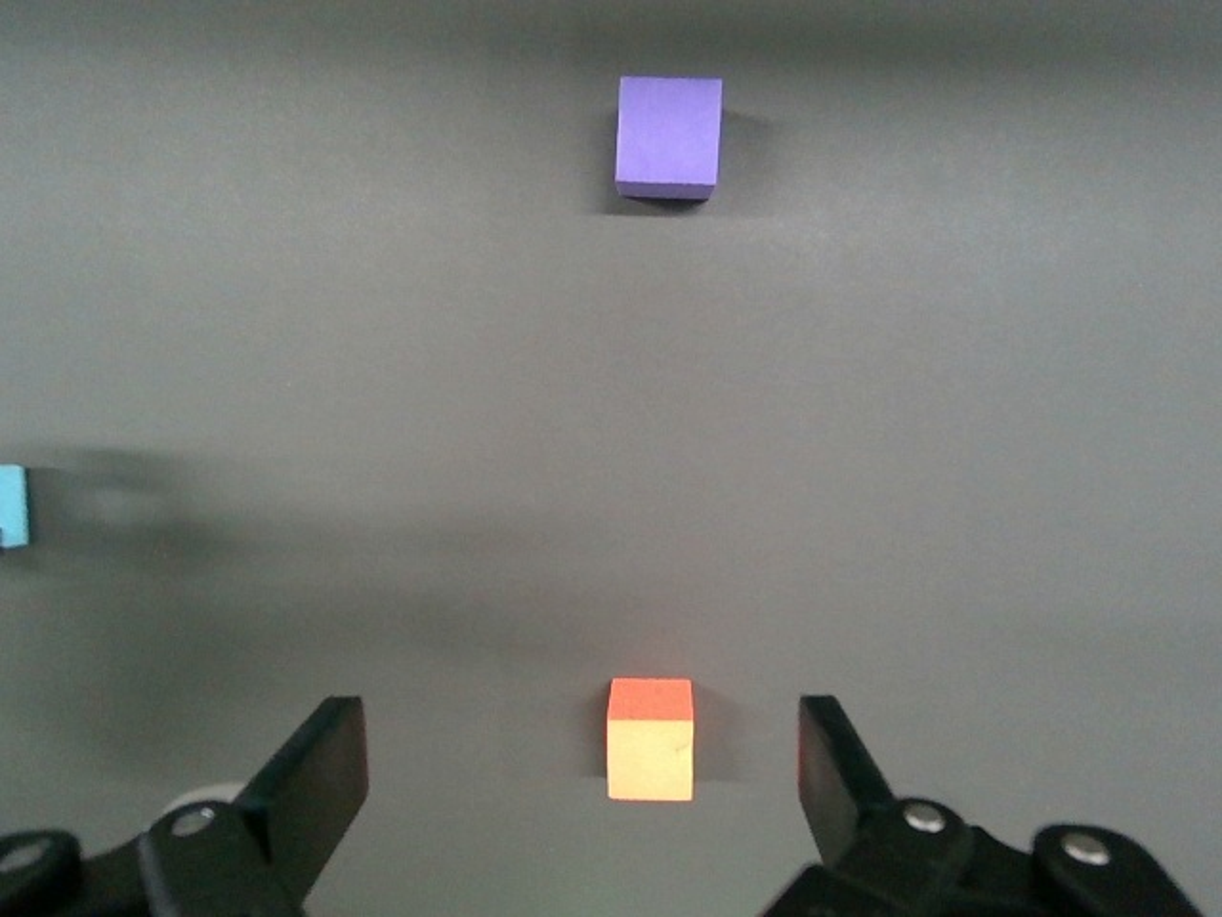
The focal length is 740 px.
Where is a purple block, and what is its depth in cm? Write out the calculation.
Position in the image: (669, 134)
Endpoints: (665, 200), (671, 80)
Apparent size = √((671 − 665)² + (200 − 80)²) = 120 px
True size ≈ 7.0 cm
Distance = focal length × true size / apparent size = 740 × 7.0 / 120 = 43.2 cm
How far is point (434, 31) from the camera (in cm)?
48.7
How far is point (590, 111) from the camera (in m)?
0.492
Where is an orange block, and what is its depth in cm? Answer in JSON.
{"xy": [653, 736], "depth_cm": 50.8}
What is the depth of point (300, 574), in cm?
56.5
